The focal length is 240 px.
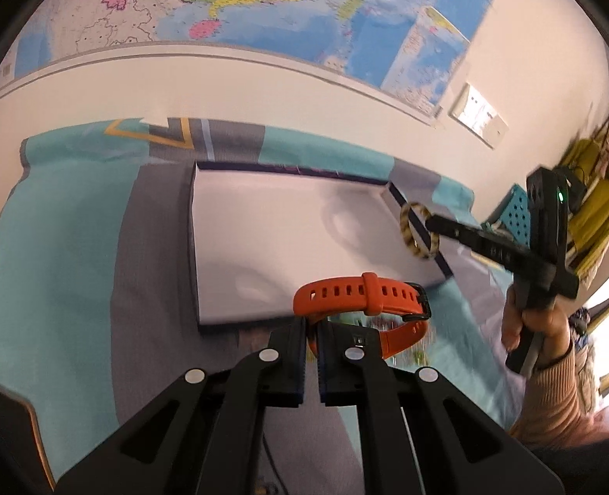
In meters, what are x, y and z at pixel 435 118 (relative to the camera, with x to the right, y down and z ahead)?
(0.260, -0.256, 0.371)

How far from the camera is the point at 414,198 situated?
1.405 ft

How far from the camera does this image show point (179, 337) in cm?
15.2

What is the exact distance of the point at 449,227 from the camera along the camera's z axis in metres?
0.208

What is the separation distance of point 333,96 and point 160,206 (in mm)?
286

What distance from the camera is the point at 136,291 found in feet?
0.516

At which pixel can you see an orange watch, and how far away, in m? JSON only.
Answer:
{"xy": [361, 297], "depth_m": 0.089}

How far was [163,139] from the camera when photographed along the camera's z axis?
265 millimetres

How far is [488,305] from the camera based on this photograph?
1.002ft

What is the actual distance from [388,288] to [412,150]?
442 mm

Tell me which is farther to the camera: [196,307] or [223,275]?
[223,275]

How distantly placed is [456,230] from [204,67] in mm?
355

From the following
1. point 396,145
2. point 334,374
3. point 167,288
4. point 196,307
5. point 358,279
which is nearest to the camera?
point 334,374

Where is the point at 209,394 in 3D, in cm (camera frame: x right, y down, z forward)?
(-3.1, 4.8, 6.3)

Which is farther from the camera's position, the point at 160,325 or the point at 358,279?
the point at 160,325

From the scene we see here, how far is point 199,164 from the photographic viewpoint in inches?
9.52

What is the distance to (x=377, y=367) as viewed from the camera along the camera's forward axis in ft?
0.223

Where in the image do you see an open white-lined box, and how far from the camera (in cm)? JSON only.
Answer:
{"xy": [268, 229], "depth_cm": 24.8}

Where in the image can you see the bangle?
(408, 229)

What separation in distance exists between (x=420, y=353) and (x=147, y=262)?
0.280 metres
